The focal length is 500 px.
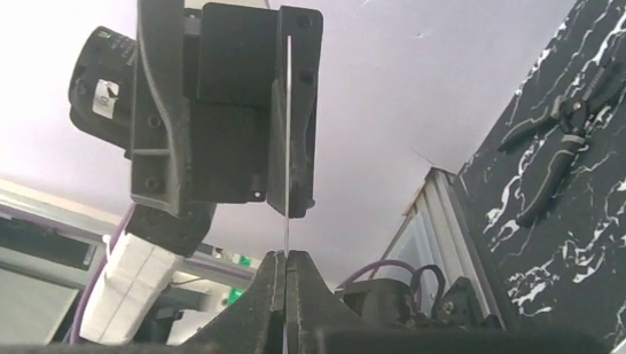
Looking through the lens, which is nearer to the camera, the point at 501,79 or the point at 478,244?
the point at 478,244

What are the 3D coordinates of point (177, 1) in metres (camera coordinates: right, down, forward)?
(-0.063, -0.081, 0.232)

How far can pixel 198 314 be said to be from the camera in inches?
21.34

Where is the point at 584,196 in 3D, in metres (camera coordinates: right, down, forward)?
(0.241, 0.018, 0.448)

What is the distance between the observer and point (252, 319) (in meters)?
0.088

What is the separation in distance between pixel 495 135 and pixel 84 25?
1.807 ft

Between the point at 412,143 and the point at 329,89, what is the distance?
148mm

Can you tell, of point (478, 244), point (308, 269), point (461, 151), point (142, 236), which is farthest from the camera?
point (461, 151)

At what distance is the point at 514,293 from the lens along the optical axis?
1.617 ft

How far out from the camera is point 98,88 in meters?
0.308

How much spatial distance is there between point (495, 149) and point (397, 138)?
15.8cm

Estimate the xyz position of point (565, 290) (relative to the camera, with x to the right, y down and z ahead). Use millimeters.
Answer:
(217, 98, 429)

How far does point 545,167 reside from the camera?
0.515 meters

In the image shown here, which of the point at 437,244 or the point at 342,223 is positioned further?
the point at 342,223

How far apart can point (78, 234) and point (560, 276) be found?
685mm

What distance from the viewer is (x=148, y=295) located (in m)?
0.428

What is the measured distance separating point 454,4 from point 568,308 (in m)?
0.393

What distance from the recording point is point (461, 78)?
2.248 feet

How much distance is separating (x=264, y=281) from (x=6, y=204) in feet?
2.640

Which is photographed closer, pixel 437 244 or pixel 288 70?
pixel 288 70

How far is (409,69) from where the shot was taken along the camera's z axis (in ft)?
2.242

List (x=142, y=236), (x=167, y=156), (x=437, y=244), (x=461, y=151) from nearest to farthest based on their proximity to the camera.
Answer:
1. (x=167, y=156)
2. (x=142, y=236)
3. (x=437, y=244)
4. (x=461, y=151)

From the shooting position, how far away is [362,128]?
2.416ft
